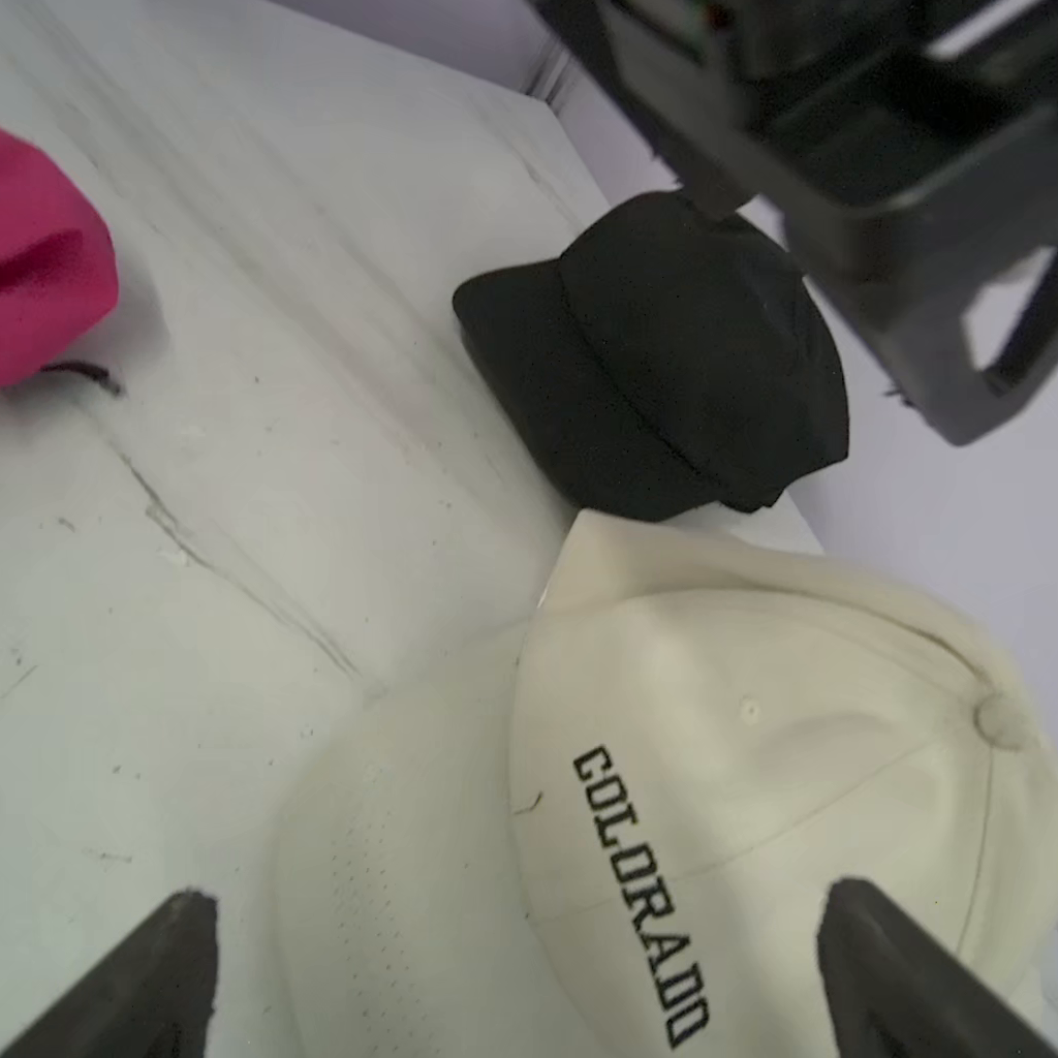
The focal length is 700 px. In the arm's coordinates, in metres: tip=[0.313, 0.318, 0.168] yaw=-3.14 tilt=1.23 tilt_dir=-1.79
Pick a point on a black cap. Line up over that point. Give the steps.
Black cap: pixel (655, 353)
Going straight down, the gripper lands at: (227, 1043)
Gap right in the image: about 0.130 m
Gap up in the image: about 0.299 m
Image right, in the arm's axes = (cos(yaw), sin(yaw)) = (cos(-3.14), sin(-3.14)) = (-1.000, -0.002)
Image up, in the arm's axes = (-sin(yaw), cos(yaw)) = (0.002, -1.000)
Move = gap right * image right + gap up * image up = 0.130 * (-1.000, -0.002) + 0.299 * (0.002, -1.000) = (-0.129, -0.299) m
Target = tip + move = (0.313, 0.318) + (-0.129, -0.299) = (0.184, 0.019) m
Distance to move = sqrt((-0.129)^2 + (-0.299)^2) = 0.326 m
Already lined up (within 0.02 m)? 0.326 >= 0.02, so no
